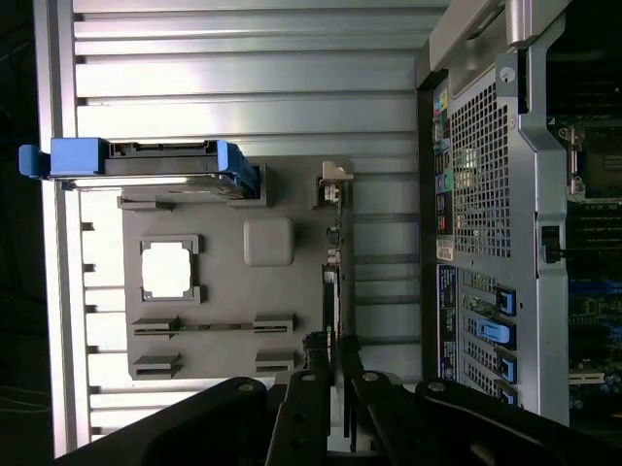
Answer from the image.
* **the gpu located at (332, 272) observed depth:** 29.2 cm
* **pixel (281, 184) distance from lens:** 36.3 cm
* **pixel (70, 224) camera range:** 36.5 cm
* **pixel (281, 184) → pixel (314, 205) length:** 5.1 cm
